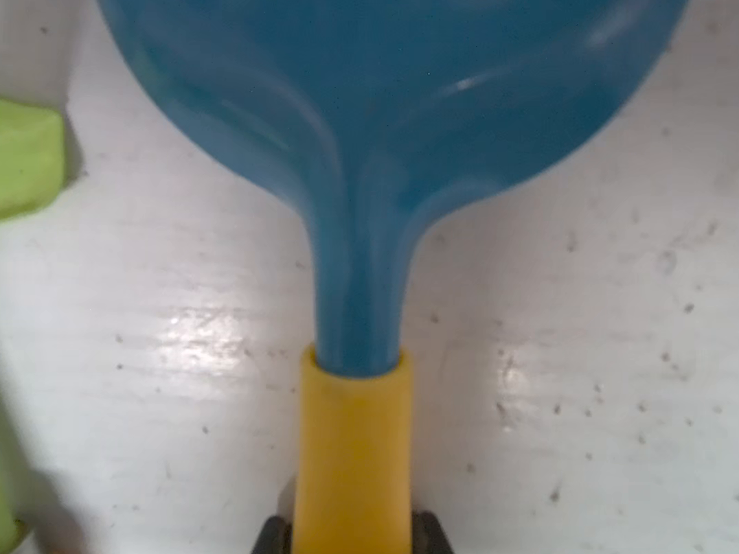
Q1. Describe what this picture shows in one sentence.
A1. A blue tool with a wide, rounded head and a yellow handle is seen close up against a marked white surface, with dark gripper tips at the bottom and bits of green objects at the left.

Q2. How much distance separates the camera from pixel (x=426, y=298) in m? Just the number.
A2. 0.083

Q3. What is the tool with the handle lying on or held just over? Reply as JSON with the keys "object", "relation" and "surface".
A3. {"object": "tool with a handle", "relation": "on or just over", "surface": "speckled white surface"}

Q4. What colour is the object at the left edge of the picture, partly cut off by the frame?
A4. The object at the left edge is lime green.

